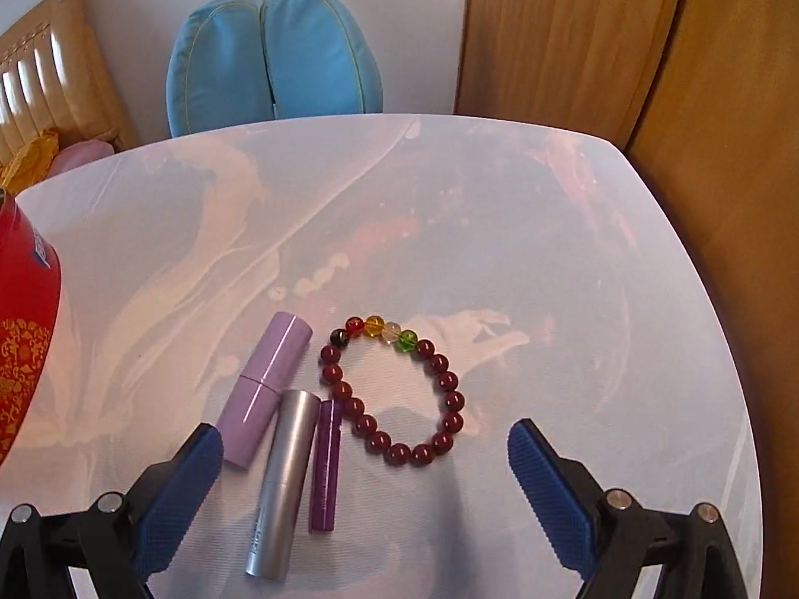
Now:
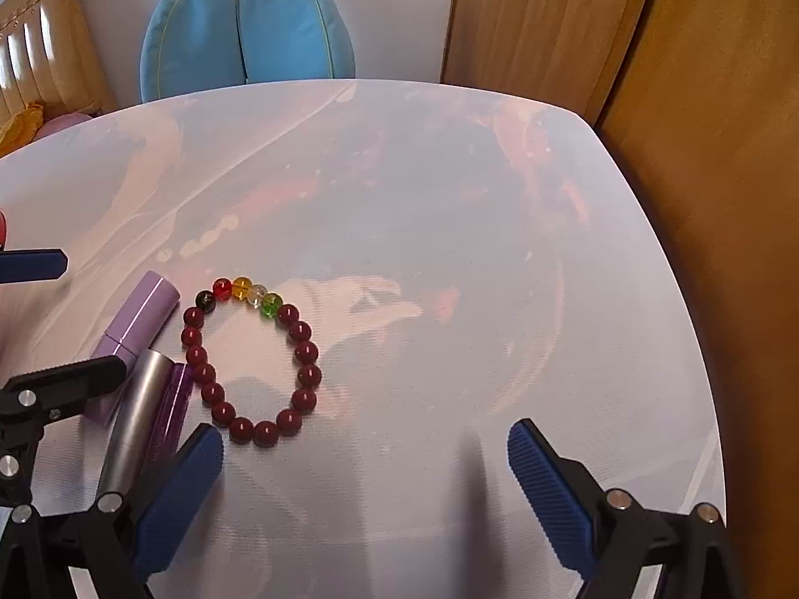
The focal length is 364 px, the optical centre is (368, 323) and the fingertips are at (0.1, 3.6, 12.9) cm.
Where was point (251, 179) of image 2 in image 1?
[349, 217]
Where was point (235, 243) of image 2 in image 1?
[352, 281]
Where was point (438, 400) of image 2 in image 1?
[552, 412]
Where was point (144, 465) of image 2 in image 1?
[304, 499]
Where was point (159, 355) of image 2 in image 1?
[306, 393]
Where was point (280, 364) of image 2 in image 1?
[423, 393]
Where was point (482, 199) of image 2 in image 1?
[555, 234]
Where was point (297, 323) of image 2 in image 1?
[436, 356]
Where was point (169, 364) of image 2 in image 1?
[316, 401]
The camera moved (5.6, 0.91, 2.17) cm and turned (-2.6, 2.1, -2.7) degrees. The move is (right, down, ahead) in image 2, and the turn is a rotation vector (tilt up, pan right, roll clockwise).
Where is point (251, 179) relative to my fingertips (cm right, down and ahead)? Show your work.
Match in image 1: (349, 217)
Lens distortion: too large to triangulate
Depth ≈ 20.6 cm
Right of the camera ≈ -7.3 cm
Down from the camera ≈ -9.1 cm
From the fingertips = (right, down, depth) − fingertips = (-7.3, -9.1, 20.6) − (0.1, 3.6, 12.9) = (-7.4, -12.7, 7.7) cm
Between the fingers? no
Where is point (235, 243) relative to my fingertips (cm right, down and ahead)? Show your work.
Match in image 1: (352, 281)
Lens distortion: too large to triangulate
Depth ≈ 18.1 cm
Right of the camera ≈ -7.0 cm
Down from the camera ≈ -4.3 cm
From the fingertips = (right, down, depth) − fingertips = (-7.0, -4.3, 18.1) − (0.1, 3.6, 12.9) = (-7.1, -7.9, 5.2) cm
Between the fingers? no
